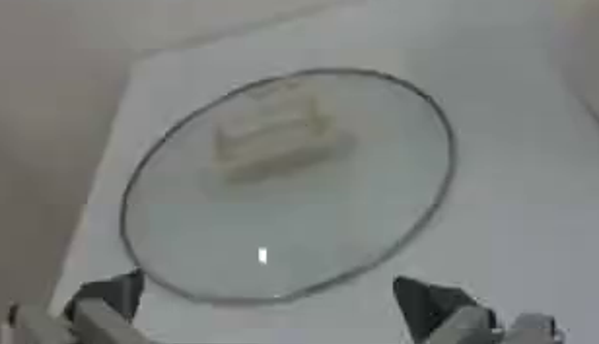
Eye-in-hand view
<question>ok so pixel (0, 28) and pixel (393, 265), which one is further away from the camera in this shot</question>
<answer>Pixel (0, 28) lies farther out.</answer>
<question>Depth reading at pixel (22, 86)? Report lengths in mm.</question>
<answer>830 mm from the camera.</answer>
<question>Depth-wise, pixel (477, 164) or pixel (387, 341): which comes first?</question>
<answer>Pixel (387, 341).</answer>
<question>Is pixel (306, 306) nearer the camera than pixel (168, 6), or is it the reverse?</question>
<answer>I'd say pixel (306, 306).</answer>
